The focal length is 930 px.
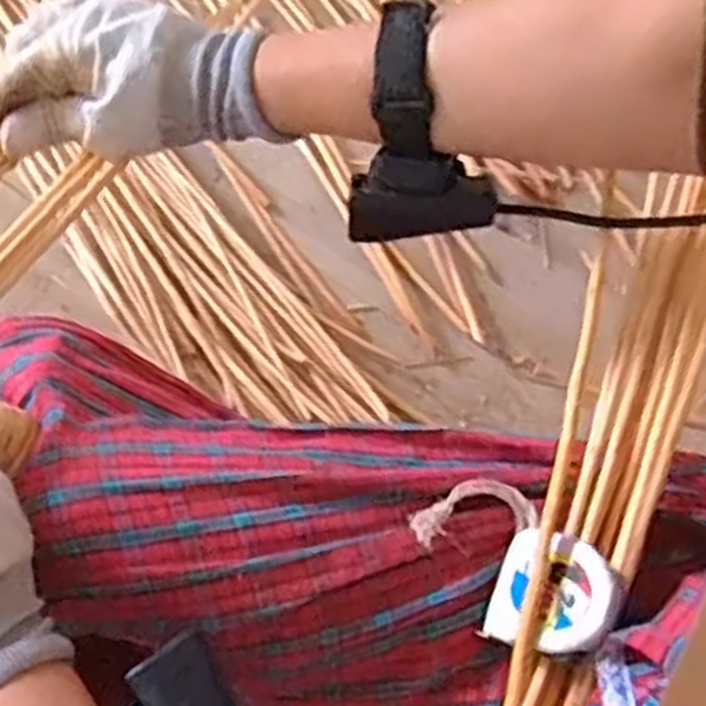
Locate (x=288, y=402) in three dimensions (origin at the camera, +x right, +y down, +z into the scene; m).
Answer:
(-0.062, 0.046, 0.862)

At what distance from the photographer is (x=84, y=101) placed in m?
0.46

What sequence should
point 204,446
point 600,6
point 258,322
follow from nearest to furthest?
point 600,6 → point 204,446 → point 258,322

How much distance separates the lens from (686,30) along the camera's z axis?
14.89 inches

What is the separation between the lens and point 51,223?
44.1 cm

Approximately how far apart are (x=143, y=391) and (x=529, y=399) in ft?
1.72

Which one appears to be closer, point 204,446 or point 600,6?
point 600,6

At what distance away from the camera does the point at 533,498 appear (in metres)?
0.47

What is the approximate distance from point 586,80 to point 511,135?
4.3 cm

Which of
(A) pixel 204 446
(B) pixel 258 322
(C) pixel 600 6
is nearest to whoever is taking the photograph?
(C) pixel 600 6

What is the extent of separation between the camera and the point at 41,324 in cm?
48.4

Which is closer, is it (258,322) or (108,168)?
(108,168)

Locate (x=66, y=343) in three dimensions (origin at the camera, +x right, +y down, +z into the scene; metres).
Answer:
(-0.152, -0.005, 0.475)

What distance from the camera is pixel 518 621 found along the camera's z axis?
0.43 m

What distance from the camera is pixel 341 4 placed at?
3.358 feet

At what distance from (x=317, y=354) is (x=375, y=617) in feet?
1.57

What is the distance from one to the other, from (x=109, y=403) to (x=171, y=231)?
1.514ft

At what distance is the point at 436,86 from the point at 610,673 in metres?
0.26

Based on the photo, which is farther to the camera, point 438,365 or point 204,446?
point 438,365

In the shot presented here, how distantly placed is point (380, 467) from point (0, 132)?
0.26m

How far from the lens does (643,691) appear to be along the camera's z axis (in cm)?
41.0

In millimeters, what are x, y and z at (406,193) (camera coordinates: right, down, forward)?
(23, -76, 452)

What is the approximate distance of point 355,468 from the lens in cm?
44.9
